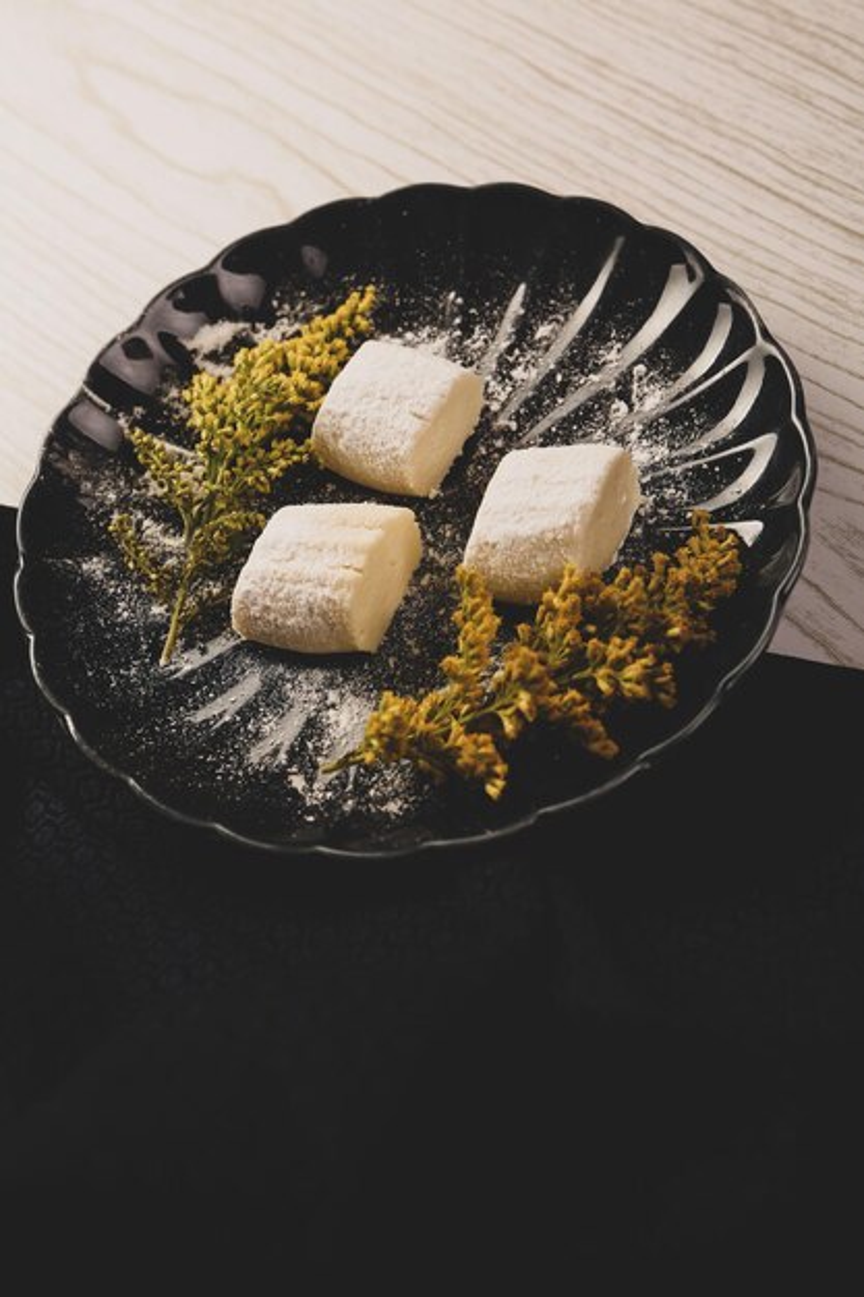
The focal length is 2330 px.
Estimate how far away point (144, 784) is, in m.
0.511
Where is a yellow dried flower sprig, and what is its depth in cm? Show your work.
Location: (556, 664)
Edge pixels: (332, 767), (738, 564)
Size in the image = sqrt((738 - 332)^2 + (767 - 564)^2) = 454 px
Physical size: about 9.7 cm
Distance = focal length * physical size / size in the image = 2330 * 9.7 / 454 = 49.8 cm
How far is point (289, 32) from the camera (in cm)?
67.7
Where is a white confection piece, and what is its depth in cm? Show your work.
Location: (326, 577)
Edge pixels: (233, 624), (419, 529)
Size in the image = sqrt((419 - 233)^2 + (624 - 529)^2) = 209 px
Physical size: about 4.7 cm
Distance = focal length * physical size / size in the image = 2330 * 4.7 / 209 = 52.4 cm
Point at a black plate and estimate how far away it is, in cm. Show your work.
Location: (545, 384)
Edge pixels: (67, 719), (744, 297)
Size in the image = sqrt((744 - 67)^2 + (719 - 297)^2) = 798 px
Physical size: about 18.8 cm
Distance = focal length * physical size / size in the image = 2330 * 18.8 / 798 = 54.9 cm
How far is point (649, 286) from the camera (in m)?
0.563
